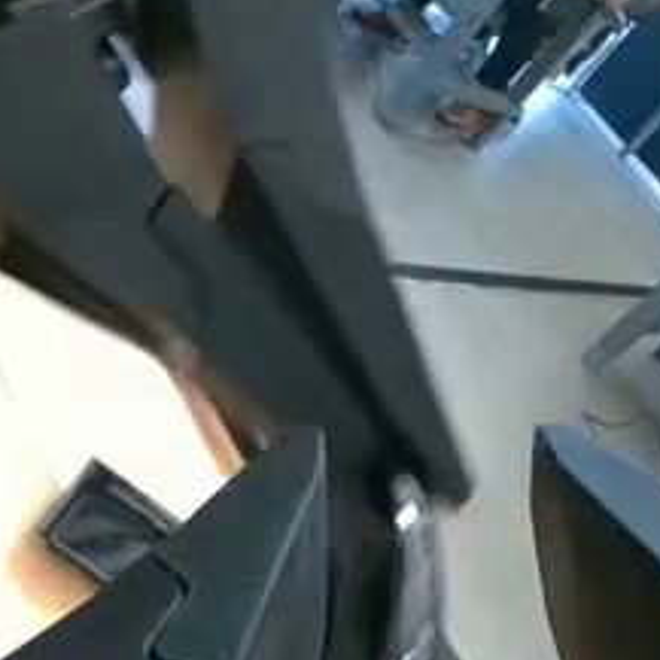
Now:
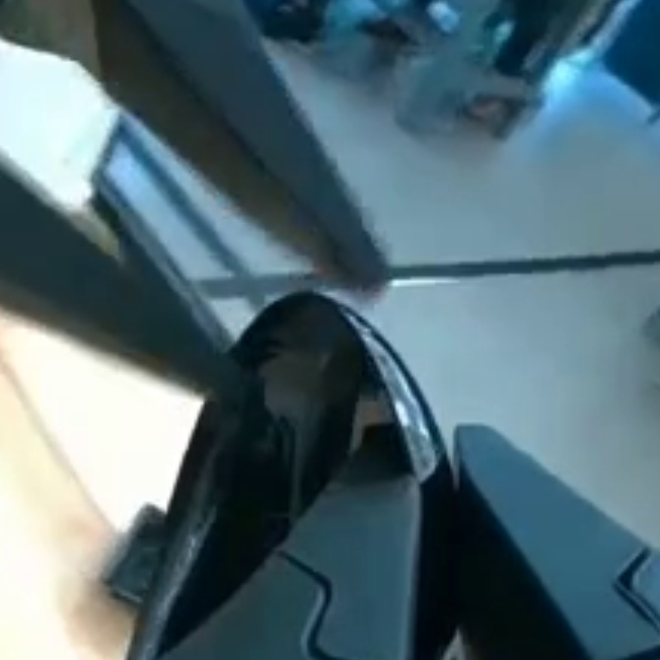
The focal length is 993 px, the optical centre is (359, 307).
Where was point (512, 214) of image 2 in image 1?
[473, 226]
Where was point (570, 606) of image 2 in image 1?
on the gripper
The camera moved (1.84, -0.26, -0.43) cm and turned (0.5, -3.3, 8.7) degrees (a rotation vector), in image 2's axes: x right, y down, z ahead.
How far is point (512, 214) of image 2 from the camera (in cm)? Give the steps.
In image 1: (473, 226)
Lens distortion: small
Without the rotation = (473, 226) rotated by (-0.5, 3.3, -8.7) degrees = (518, 213)
Disparity in x = 518 − 512 = 6 px, too small to triangulate
Depth ≈ 351.3 cm
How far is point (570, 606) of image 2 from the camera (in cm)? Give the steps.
In image 1: it moves with the camera, so can't triangulate
Depth ≈ 6.6 cm
